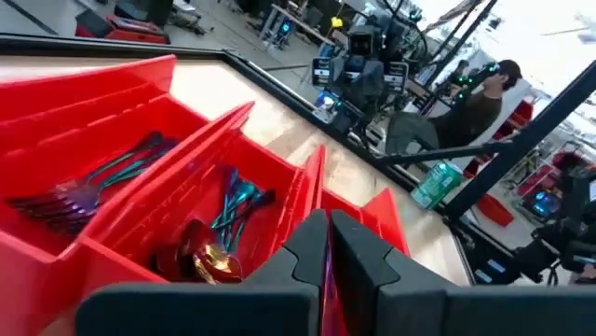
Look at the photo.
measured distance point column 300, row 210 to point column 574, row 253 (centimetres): 81
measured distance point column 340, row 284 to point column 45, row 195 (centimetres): 26
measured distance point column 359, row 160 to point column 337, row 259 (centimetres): 72
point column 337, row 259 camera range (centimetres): 9
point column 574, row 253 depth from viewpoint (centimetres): 71
